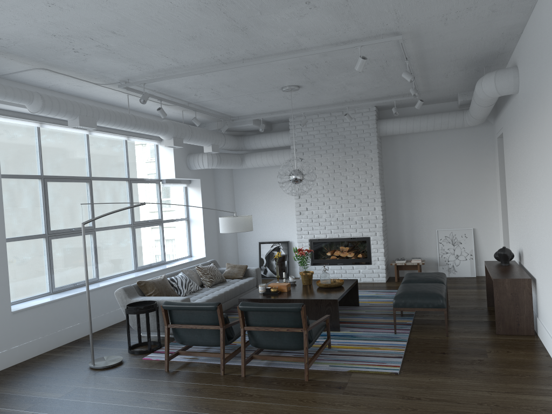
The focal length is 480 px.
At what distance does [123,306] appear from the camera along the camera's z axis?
5945 mm

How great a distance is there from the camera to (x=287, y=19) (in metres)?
4.21

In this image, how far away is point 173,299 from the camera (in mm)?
5711

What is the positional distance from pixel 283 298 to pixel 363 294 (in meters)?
2.23

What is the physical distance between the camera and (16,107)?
5615 mm

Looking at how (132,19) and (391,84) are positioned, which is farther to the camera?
(391,84)

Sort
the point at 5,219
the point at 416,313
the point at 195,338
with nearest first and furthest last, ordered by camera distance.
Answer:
the point at 195,338 < the point at 416,313 < the point at 5,219

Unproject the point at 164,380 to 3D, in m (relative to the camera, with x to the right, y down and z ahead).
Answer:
(-1.07, 1.65, 4.56)

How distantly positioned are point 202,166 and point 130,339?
4281mm

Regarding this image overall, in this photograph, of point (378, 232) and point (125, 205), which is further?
point (125, 205)

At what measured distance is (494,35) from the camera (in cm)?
505

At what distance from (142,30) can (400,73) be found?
3.57 metres

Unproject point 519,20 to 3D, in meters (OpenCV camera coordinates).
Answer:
(2.37, -1.81, 4.65)

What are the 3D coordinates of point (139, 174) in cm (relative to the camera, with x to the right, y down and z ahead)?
(-1170, -275, 4093)

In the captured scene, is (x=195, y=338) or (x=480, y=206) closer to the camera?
(x=195, y=338)

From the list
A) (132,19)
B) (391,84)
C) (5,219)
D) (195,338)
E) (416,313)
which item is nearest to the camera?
(132,19)

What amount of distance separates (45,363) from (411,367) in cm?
393

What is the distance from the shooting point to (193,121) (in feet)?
24.8

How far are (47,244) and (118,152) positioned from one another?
836 inches

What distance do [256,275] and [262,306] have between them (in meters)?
3.46

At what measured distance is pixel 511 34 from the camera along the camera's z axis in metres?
5.08

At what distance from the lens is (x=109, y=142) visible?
25.4 m

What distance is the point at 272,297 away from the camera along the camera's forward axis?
608cm
